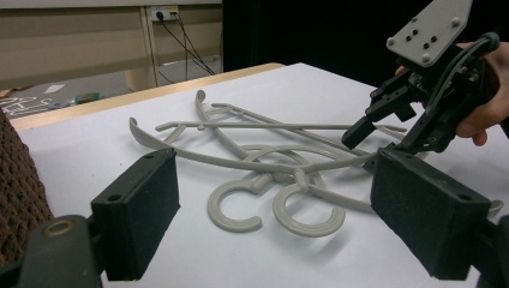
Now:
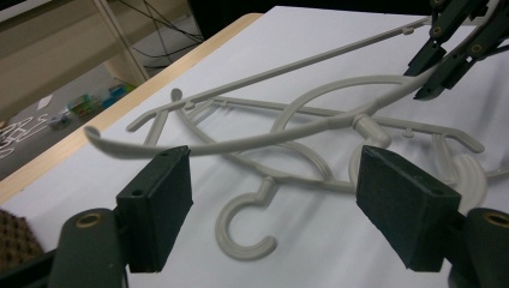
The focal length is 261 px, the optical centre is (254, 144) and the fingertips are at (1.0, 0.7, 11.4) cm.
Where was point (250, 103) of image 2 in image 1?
[263, 119]
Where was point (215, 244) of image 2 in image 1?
[205, 213]
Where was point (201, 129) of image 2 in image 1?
[215, 126]
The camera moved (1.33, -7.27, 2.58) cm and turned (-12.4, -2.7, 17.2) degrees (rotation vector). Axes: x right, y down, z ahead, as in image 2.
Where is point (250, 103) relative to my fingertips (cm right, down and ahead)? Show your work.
Same point in image 1: (263, 119)
Lens distortion: small
With the camera's turn undone = (263, 119) rotated by (12.4, 2.7, -17.2) degrees = (259, 57)
Shift in y = 57 - 103 = -46 px
Pixels from centre = 57 - 144 = -87 px
Depth = (focal length * move down - pixels from centre * move ahead) / shift = (261 * (-7.27) - (-87) * 2.58) / (-46) = (-1897.47 - (-224.46)) / (-46) = -1673.01 / (-46) = 36.4 cm
Right of the camera = (x - centre x) * depth / focal length = (250 - 254) * 36.4 / 261 = -0.6 cm
Down from the camera = (y - centre y) * depth / focal length = (103 - 144) * 36.4 / 261 = -5.7 cm
From the fingertips = (right, down, depth) - fingertips = (-0.6, -5.7, 36.4) - (1.0, 0.7, 11.4) = (-1.6, -6.4, 25.0) cm
If I closed now, would that point be between the fingertips? no
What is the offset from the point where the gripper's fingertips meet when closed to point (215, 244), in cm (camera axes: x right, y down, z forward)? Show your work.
Same point in image 1: (205, 213)
Lens distortion: small
With the camera's turn undone = (205, 213) rotated by (12.4, 2.7, -17.2) degrees = (232, 165)
Shift in y = 165 - 244 = -79 px
Pixels from centre = 165 - 144 = 21 px
Depth = (focal length * move down - pixels from centre * move ahead) / shift = (261 * (-7.27) - 21 * 2.58) / (-79) = (-1897.47 - 54.18) / (-79) = -1951.65 / (-79) = 24.7 cm
Right of the camera = (x - centre x) * depth / focal length = (215 - 254) * 24.7 / 261 = -3.7 cm
Down from the camera = (y - centre y) * depth / focal length = (244 - 144) * 24.7 / 261 = 9.5 cm
From the fingertips = (right, down, depth) - fingertips = (-3.7, 9.5, 24.7) - (1.0, 0.7, 11.4) = (-4.7, 8.8, 13.3) cm
If I closed now, would that point be between the fingertips? no
